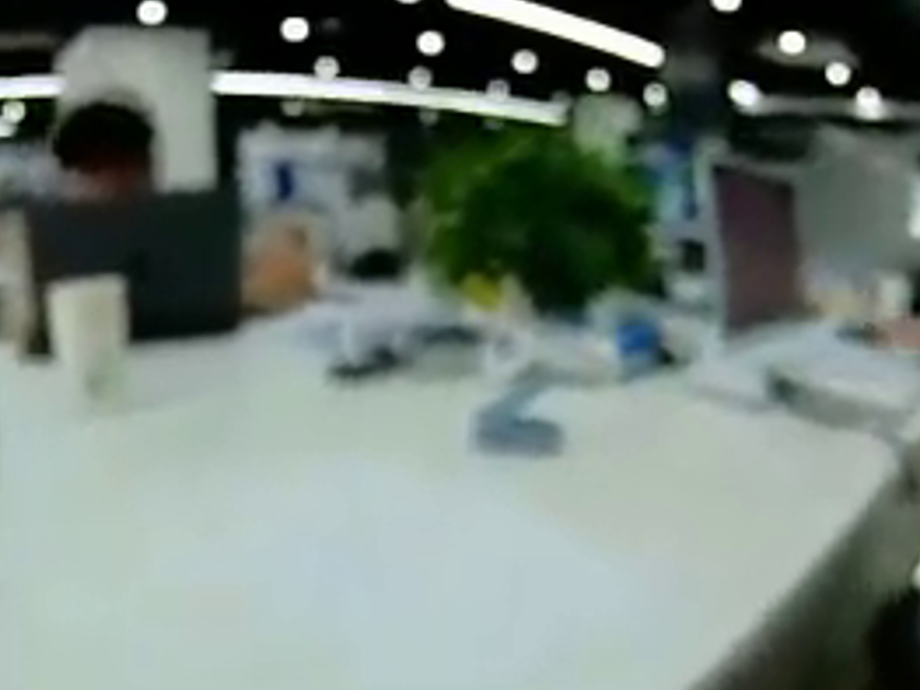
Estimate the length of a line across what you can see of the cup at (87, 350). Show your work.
Physical span ≈ 12.2 cm
Endpoints: (87, 278), (87, 401)
Span in the image = 401 − 278 = 123 px
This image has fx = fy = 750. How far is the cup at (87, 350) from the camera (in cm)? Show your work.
Depth = focal length × physical span ÷ span in the image = 750 × 12.2 ÷ 123 = 74.4 cm
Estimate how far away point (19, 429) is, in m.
0.690
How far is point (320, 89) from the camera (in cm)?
573.9
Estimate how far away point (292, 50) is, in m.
5.668
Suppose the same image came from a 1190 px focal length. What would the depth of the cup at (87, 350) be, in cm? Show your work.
Depth = focal length × physical span ÷ span in the image = 1190 × 12.2 ÷ 123 = 118.0 cm
